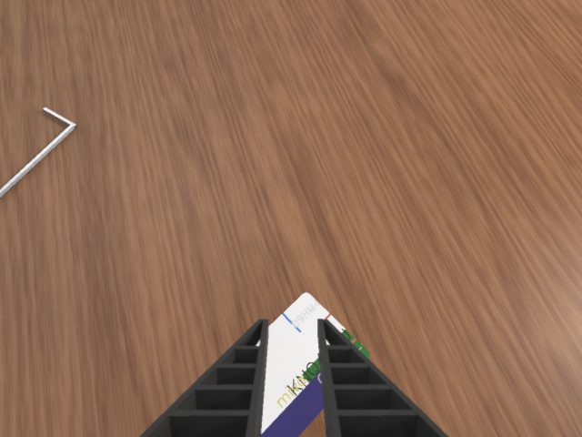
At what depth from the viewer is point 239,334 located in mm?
260

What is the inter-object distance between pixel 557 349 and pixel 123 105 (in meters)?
0.341

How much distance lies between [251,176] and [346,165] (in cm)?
7.0

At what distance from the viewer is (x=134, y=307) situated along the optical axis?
10.43 inches

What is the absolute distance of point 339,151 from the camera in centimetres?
32.5

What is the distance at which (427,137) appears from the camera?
336 millimetres

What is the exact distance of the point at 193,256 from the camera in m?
0.282

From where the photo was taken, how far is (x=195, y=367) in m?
0.251

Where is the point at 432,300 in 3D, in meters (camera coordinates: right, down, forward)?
(0.089, 0.052, 0.276)

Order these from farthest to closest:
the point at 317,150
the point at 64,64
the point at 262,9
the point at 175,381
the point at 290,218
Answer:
the point at 262,9 > the point at 64,64 > the point at 317,150 > the point at 290,218 > the point at 175,381

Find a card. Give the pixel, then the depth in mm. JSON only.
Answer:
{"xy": [296, 369], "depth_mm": 252}

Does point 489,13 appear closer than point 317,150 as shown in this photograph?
No

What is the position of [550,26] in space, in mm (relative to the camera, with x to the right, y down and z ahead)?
(237, -175, 401)

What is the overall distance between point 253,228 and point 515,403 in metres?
0.187

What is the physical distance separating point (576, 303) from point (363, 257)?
13.7 centimetres

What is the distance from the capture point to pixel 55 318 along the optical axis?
0.260m

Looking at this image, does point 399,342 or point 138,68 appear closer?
point 399,342

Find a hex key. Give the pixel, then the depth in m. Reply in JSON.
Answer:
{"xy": [43, 153], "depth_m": 0.308}

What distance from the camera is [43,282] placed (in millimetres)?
269
